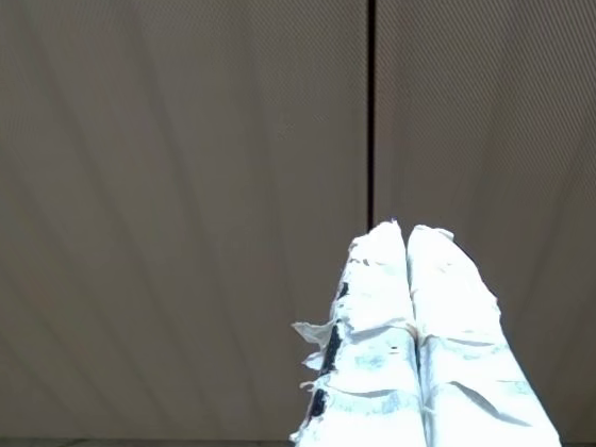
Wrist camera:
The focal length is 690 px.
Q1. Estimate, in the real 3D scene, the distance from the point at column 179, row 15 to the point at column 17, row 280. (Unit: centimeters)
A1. 24.9 centimeters

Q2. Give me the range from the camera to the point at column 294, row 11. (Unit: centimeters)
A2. 28.1 centimeters

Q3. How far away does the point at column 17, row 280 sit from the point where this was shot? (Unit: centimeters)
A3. 45.9 centimeters

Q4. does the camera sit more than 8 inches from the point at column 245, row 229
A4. yes

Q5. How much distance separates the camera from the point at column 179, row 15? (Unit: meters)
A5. 0.286 meters

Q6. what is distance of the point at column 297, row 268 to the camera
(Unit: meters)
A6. 0.429 meters

